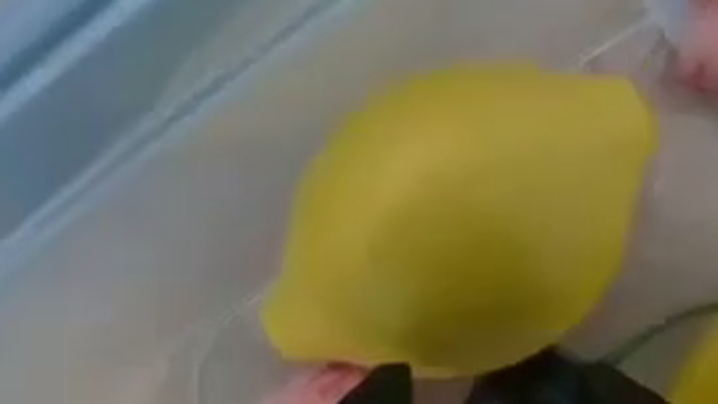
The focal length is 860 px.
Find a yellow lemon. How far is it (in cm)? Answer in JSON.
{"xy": [466, 200], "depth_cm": 10.7}
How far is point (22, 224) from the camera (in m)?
0.156
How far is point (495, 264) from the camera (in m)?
0.107
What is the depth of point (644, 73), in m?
0.138
